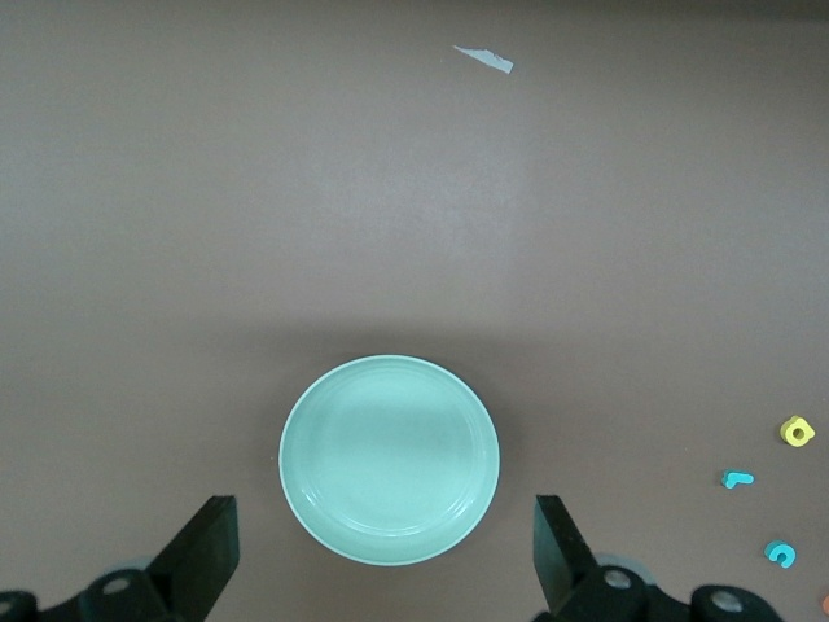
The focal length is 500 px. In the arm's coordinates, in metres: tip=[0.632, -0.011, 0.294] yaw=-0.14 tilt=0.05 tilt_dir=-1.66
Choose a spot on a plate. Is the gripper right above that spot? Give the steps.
Plate: pixel (390, 460)
Going straight down, the gripper lands at: (406, 339)
Gap right in the picture ≈ -0.018 m
Gap up in the picture ≈ -0.115 m
Picture right, in the arm's axes = (cos(yaw), sin(yaw)) = (cos(-0.14), sin(-0.14)) = (0.990, -0.140)
Picture up, in the arm's axes = (-sin(yaw), cos(yaw)) = (0.140, 0.990)
Move = gap right × picture right + gap up × picture up = -0.018 × (0.990, -0.140) + (-0.115) × (0.140, 0.990) = (-0.034, -0.111) m
Goal = tip + move = (0.632, -0.011) + (-0.034, -0.111) = (0.598, -0.122) m
Length of the move = √((-0.034)² + (-0.111)²) = 0.116 m
Lined up (within 0.02 m)? 0.116 ≥ 0.02, so no
